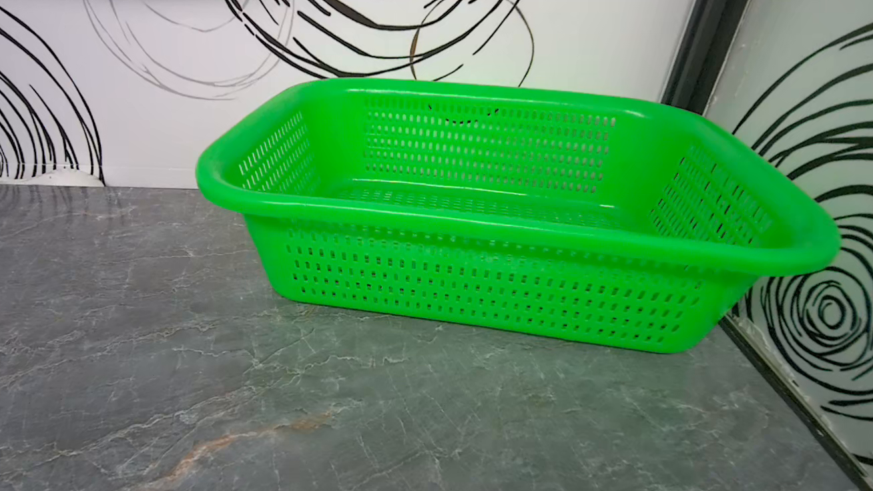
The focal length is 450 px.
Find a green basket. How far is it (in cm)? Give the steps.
Location: (494, 285)
Opposite edges: (197, 164), (837, 253)
Apparent span = √((837 − 197)² + (253 − 164)²) = 646 px
True span ≈ 34.7 cm
Distance = focal length × true span / apparent span = 450 × 34.7 / 646 = 24.2 cm
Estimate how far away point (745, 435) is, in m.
0.25
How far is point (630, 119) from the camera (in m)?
0.41
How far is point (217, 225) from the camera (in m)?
0.41
